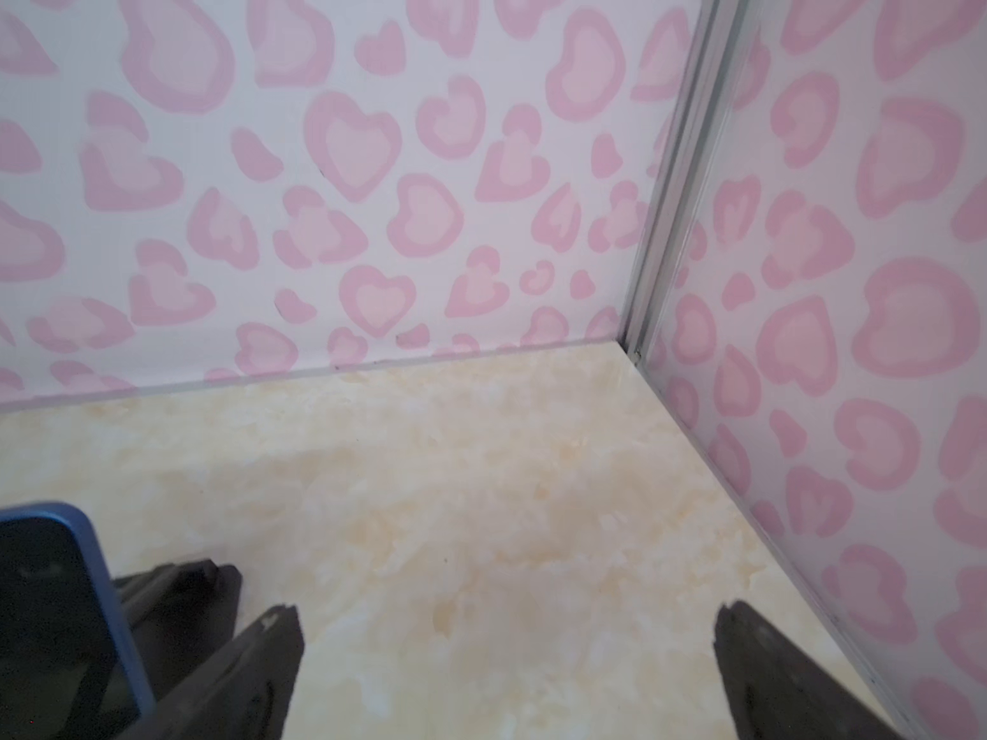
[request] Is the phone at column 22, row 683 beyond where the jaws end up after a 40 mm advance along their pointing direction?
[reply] Nope.
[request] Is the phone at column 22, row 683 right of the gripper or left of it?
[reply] To center on the phone at column 22, row 683, the arm must translate left.
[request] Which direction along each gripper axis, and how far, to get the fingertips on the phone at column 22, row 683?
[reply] The hand-frame displacement from the fingertips to the phone at column 22, row 683 is 167 mm to the left, 67 mm down and 29 mm forward.
